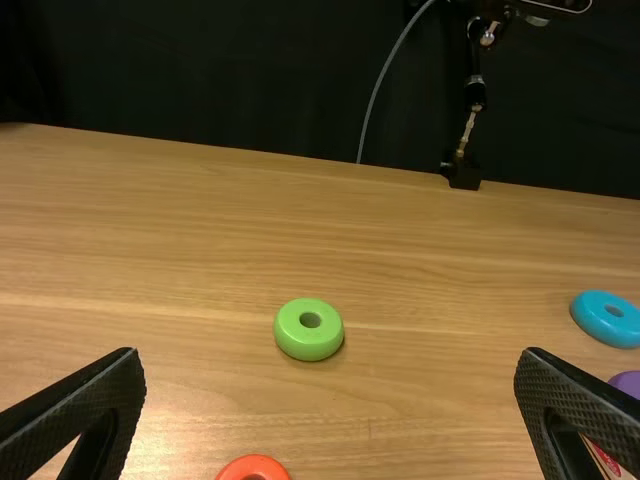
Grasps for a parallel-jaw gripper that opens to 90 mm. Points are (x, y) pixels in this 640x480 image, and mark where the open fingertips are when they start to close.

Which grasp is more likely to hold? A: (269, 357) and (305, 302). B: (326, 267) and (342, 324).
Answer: A

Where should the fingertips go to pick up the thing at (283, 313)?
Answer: [[259, 326], [355, 344]]

